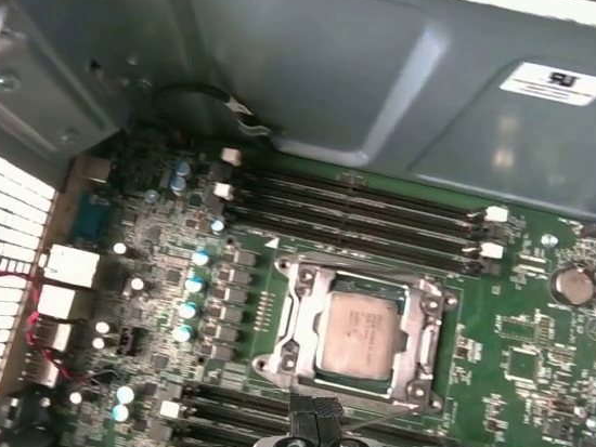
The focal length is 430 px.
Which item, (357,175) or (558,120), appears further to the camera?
(357,175)

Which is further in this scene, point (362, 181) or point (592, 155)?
point (362, 181)

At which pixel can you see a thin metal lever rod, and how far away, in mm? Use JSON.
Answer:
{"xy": [368, 421], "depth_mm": 222}

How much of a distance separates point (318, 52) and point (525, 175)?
5.04 inches

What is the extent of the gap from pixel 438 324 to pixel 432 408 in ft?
0.146

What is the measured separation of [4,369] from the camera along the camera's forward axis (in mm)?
187

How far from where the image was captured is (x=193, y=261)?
236 mm

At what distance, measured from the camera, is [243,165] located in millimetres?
238

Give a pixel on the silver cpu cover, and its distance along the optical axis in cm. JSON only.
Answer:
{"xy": [298, 328], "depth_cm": 22.5}

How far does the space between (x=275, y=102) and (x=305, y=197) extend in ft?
0.197

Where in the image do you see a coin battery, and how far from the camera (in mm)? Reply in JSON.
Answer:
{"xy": [573, 284], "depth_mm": 240}

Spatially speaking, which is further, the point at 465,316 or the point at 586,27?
the point at 465,316

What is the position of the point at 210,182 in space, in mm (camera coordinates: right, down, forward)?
(-50, -24, 246)

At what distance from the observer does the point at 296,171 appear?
0.248 meters

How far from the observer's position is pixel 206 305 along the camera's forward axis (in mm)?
231

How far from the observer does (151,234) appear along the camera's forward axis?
237mm

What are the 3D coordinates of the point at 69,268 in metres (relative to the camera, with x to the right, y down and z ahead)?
(-0.111, 0.022, 0.203)

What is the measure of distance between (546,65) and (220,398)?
0.202 m

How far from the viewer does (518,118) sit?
17.0cm

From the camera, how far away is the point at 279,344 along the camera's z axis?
0.226 meters
